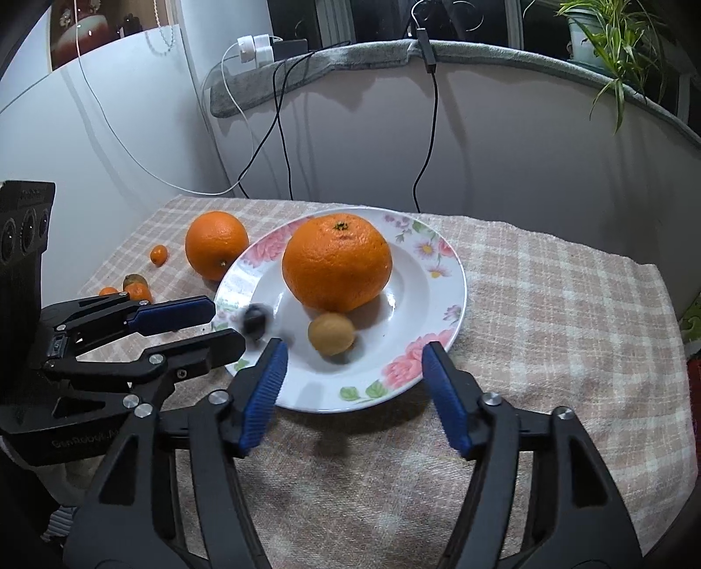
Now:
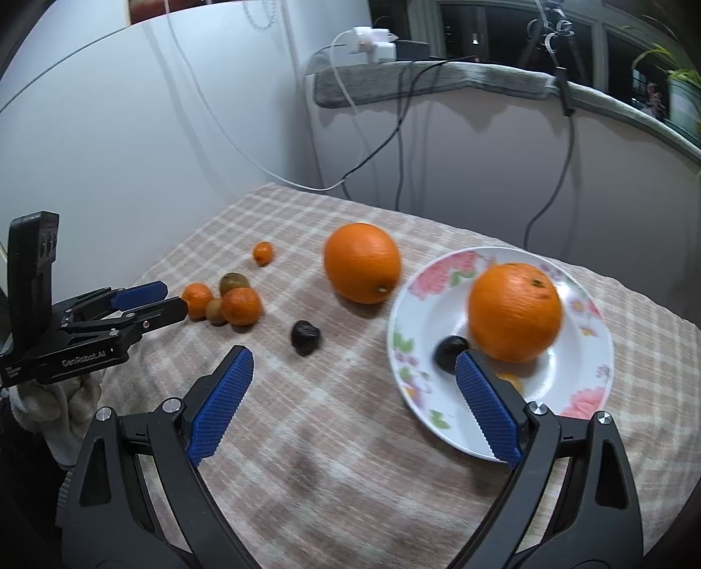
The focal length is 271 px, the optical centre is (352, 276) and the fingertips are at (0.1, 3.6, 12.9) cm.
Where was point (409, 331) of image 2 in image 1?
[237, 294]
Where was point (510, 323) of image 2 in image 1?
[308, 268]
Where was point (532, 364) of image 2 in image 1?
[373, 314]
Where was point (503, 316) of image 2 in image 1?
[299, 263]
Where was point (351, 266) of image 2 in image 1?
[199, 248]
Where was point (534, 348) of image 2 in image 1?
[357, 294]
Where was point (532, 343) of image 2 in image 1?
[350, 289]
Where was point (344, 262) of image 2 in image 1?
[195, 246]
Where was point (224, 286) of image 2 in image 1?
[126, 285]
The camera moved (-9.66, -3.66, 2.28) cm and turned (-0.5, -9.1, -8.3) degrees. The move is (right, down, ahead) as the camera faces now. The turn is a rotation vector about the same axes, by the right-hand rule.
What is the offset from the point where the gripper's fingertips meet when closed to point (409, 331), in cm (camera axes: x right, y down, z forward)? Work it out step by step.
Same point in image 1: (237, 294)
Lens distortion: too large to triangulate
Estimated depth ≈ 18.3 cm
Right of the camera ≈ 4.0 cm
Down from the camera ≈ 3.8 cm
From the fingertips = (right, down, depth) - fingertips = (4.0, 3.8, 18.3) - (0.1, 3.6, 12.9) = (3.9, 0.2, 5.4) cm
Is that point where the fingertips would close? no
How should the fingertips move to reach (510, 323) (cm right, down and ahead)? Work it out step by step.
Same point in image 1: (308, 268)
Lens distortion: too large to triangulate
Estimated depth ≈ 14.3 cm
Right of the camera ≈ 9.6 cm
Down from the camera ≈ 2.8 cm
From the fingertips = (right, down, depth) - fingertips = (9.6, 2.8, 14.3) - (0.1, 3.6, 12.9) = (9.5, -0.8, 1.4) cm
Is that point where the fingertips would close? no
